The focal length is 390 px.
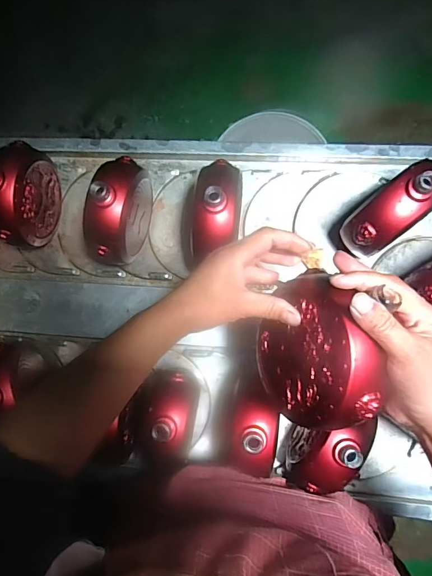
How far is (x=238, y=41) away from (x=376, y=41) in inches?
17.74

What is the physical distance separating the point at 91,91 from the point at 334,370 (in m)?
1.383

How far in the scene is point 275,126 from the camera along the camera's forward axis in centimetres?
99.5

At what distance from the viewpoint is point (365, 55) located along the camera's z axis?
4.642 ft

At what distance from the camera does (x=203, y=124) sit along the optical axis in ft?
4.416

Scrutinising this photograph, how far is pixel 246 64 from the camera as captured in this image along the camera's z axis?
4.700 ft

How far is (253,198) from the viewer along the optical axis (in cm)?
62.9

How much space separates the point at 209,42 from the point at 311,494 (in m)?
1.440

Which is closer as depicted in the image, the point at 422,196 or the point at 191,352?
the point at 422,196

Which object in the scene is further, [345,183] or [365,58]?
[365,58]

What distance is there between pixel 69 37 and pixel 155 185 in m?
0.992

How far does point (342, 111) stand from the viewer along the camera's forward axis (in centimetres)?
141.7

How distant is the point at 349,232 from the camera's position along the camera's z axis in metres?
0.539

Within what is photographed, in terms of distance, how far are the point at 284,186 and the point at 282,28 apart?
1.042m

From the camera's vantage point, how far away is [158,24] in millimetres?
1366

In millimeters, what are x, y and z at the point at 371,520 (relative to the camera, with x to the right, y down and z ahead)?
(191, 290, 467)

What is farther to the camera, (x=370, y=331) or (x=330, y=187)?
(x=330, y=187)

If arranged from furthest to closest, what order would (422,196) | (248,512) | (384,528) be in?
1. (384,528)
2. (422,196)
3. (248,512)

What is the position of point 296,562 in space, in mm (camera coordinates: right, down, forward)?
(55, 189, 253)

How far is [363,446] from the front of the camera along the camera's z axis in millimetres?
458

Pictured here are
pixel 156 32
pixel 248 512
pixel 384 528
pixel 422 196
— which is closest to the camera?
pixel 248 512

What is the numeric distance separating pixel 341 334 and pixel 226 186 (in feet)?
0.863

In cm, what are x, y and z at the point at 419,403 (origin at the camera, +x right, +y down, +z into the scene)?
(14.6, 8.5, 28.4)
